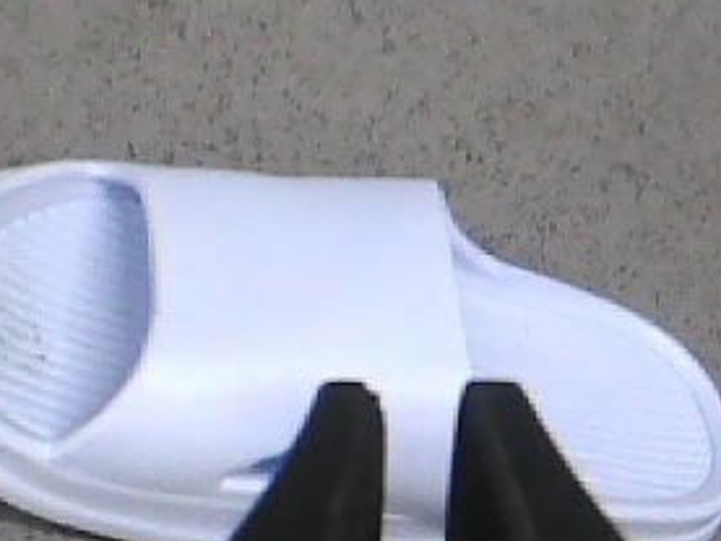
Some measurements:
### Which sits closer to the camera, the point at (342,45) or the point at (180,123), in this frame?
the point at (180,123)

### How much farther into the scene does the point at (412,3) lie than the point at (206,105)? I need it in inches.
3.4 in

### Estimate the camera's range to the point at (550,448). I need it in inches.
4.0 in

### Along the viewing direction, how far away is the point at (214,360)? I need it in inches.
11.0 in

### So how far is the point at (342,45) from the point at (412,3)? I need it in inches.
2.0 in

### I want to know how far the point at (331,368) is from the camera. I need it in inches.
11.3 in

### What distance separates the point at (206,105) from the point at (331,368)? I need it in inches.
5.1 in

